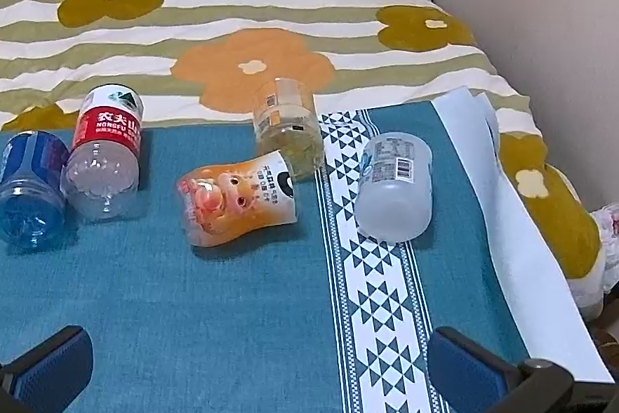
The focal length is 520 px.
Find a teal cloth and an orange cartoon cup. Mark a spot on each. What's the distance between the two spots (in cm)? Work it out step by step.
Teal cloth: at (214, 347), depth ≈ 34.8 cm
Orange cartoon cup: at (226, 201), depth ≈ 37.4 cm
Offset in the image plane ≈ 10.0 cm
Depth offset = 37.4 - 34.8 = 2.6 cm
Distance = √(offset in the image plane² + depth offset²) = √(10.0² + 2.6²) = 10.3 cm
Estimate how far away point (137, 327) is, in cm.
36.0
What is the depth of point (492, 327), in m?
0.35
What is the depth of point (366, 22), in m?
1.05
